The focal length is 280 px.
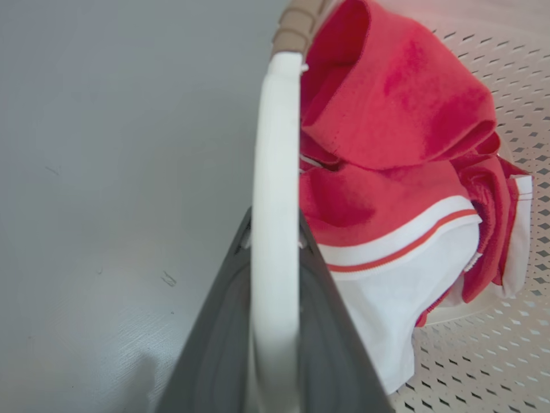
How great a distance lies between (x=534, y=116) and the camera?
0.216 m

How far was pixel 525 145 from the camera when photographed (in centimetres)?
23.5

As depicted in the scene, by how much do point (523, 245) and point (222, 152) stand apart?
27.9cm

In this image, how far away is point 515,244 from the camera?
0.219 m

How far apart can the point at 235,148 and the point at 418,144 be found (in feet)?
0.689

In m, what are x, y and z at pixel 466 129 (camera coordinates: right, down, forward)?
(0.084, -0.034, 0.123)

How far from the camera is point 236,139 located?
30.4 cm

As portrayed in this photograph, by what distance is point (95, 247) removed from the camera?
260 mm

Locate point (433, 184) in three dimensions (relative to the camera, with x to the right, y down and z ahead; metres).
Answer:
(0.077, -0.010, 0.137)

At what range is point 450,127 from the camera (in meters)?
0.123

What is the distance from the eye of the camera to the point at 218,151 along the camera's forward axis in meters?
0.298

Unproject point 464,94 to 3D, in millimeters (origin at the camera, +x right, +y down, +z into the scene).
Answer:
(80, -47, 118)

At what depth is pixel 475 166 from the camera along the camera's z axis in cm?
18.4

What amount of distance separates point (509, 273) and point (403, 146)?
184mm

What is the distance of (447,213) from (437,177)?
0.019 m

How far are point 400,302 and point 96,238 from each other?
26.3cm

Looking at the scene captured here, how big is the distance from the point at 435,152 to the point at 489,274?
0.135 meters

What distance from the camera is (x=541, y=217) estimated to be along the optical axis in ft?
0.778
